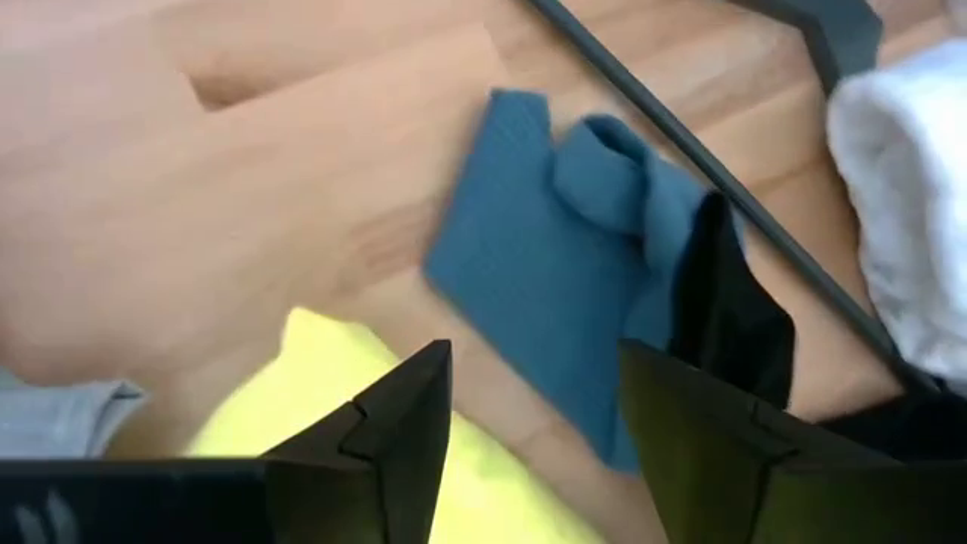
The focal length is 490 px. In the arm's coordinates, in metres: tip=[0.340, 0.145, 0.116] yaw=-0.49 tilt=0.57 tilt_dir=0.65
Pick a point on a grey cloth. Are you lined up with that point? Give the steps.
Grey cloth: pixel (62, 422)
Spot straight below the gripper: (440, 354)
Error right in the picture ≈ -0.129 m
Error up in the picture ≈ -0.022 m
Picture right, in the arm's axes = (cos(yaw), sin(yaw)) = (cos(-0.49), sin(-0.49)) = (0.882, -0.471)
Picture up, in the arm's axes = (-sin(yaw), cos(yaw)) = (0.471, 0.882)
Move = error right × picture right + error up × picture up = -0.129 × (0.882, -0.471) + (-0.022) × (0.471, 0.882) = (-0.124, 0.041) m
Goal = tip + move = (0.340, 0.145) + (-0.124, 0.041) = (0.216, 0.186) m
Length of the move = √((-0.124)² + 0.041²) = 0.131 m
Lined up (within 0.02 m)? 0.131 ≥ 0.02, so no
